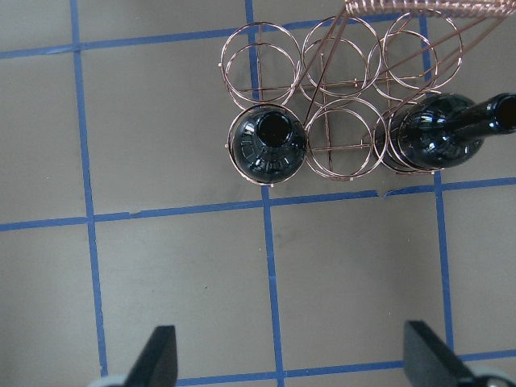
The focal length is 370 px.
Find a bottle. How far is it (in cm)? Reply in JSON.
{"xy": [441, 132], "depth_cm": 33.8}
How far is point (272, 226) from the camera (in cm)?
51.6
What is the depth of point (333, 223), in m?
0.515
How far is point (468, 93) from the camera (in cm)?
51.2
